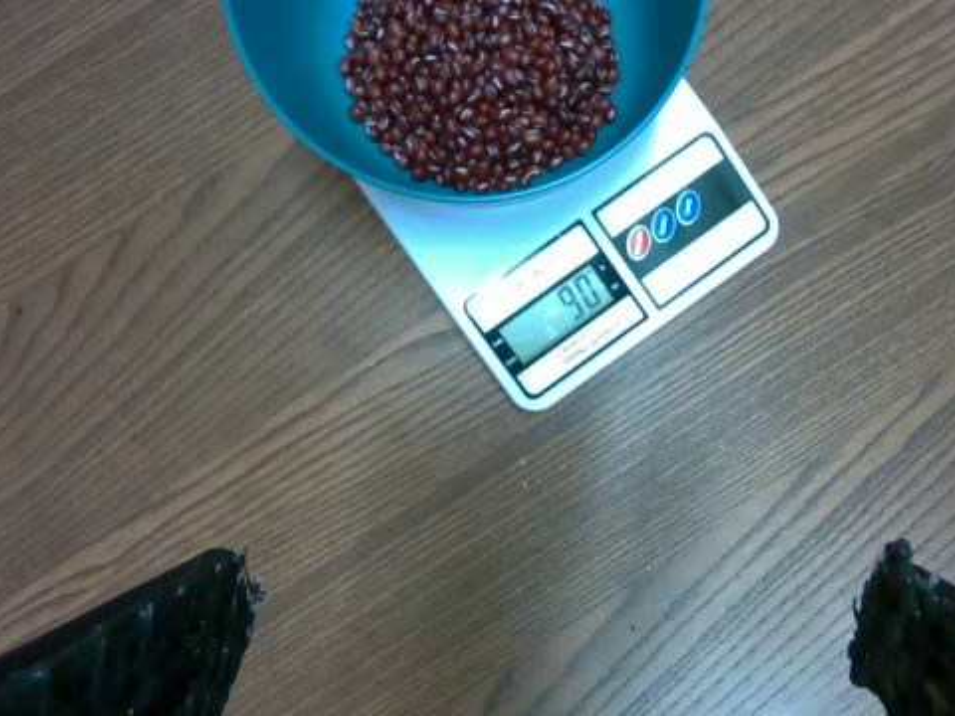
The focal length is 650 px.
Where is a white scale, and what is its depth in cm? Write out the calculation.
Pixel: (566, 269)
Opposite edges: (445, 303), (710, 116)
Apparent size = sqrt((710 - 445)**2 + (303 - 116)**2) = 324 px
Real size ~ 15.1 cm
Depth = focal length * real size / apparent size = 650 * 15.1 / 324 = 30.3 cm
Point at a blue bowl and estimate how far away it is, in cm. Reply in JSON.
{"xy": [287, 30], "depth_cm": 24.9}
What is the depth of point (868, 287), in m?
0.323
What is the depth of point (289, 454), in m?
0.313
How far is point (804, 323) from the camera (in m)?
0.321
